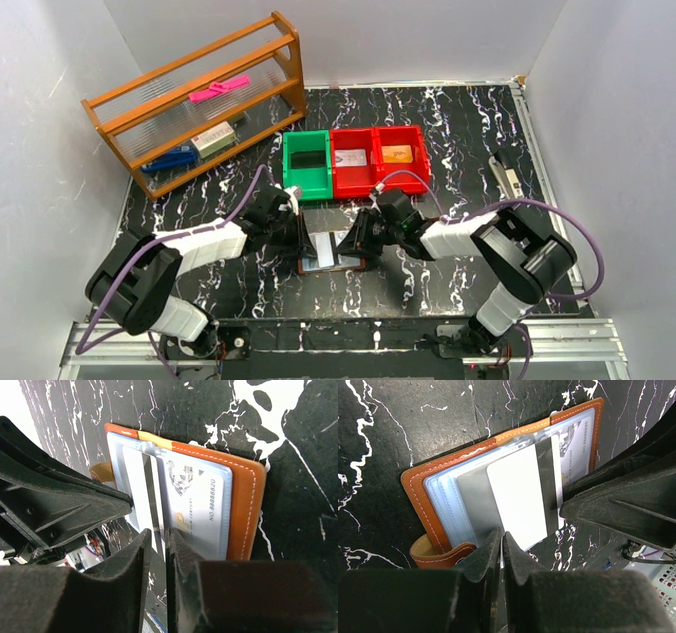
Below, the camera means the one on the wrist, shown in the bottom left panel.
From the hand's current position, the striped card at <134, 480> is to the left.
Relative to my fingers, the silver card at <195, 496> is on my right.
The fingertips would draw level with the striped card at <134, 480> after a forward move of 4.5 centimeters.
